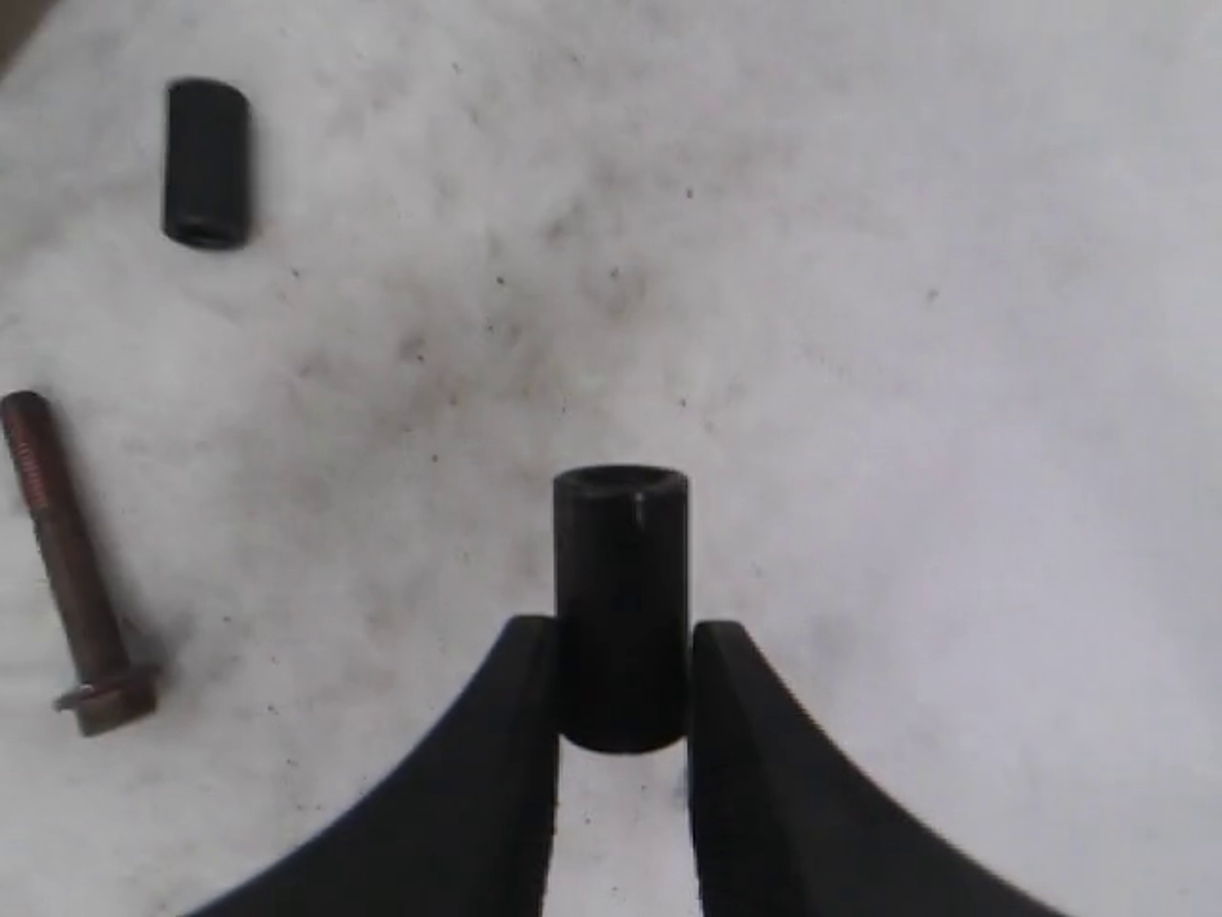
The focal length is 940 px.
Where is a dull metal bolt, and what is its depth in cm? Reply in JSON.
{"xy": [111, 696], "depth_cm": 19.0}
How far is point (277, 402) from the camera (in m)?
0.22
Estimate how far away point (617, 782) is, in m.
0.22
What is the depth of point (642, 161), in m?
0.24
